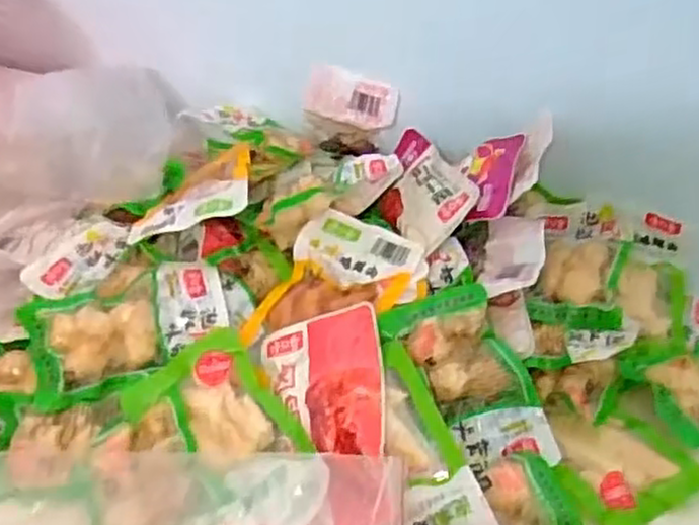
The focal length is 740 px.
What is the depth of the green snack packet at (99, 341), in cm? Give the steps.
Opposite edges: (33, 357), (159, 329)
Actual span ≈ 8.5 cm
Span in the image = sqrt((159 - 33)^2 + (357 - 329)^2) = 129 px
Depth = focal length * actual span / span in the image = 740 * 8.5 / 129 = 48.8 cm
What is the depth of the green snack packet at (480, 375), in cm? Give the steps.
Opposite edges: (455, 286), (550, 466)
Actual span ≈ 12.7 cm
Span in the image = sqrt((550 - 455)^2 + (466 - 286)^2) = 204 px
Depth = focal length * actual span / span in the image = 740 * 12.7 / 204 = 46.1 cm
